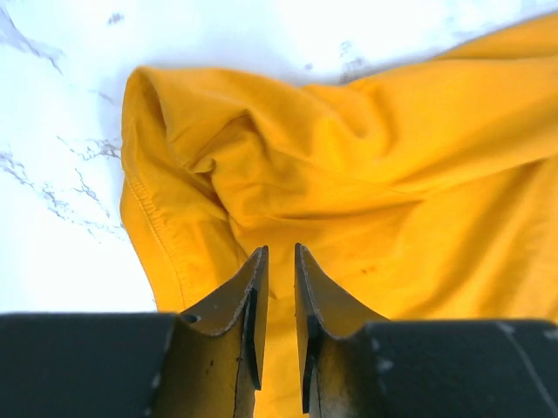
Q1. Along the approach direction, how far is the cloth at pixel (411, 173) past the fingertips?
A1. 10 centimetres

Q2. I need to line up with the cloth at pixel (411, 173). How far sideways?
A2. right by 10 centimetres

